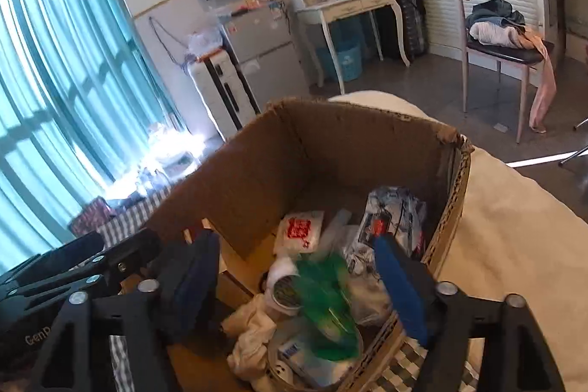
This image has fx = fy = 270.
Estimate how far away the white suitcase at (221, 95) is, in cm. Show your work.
True span ≈ 26.4 cm
Endpoints: (204, 104), (243, 85)
Span in pixels = √((243 - 204)² + (104 - 85)²) = 43 px
Distance from the camera = focal length · true span / span in pixels = 270 · 26.4 / 43 = 165.8 cm
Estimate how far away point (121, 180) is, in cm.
185.3
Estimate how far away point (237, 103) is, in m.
1.61
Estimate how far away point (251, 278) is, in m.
0.27
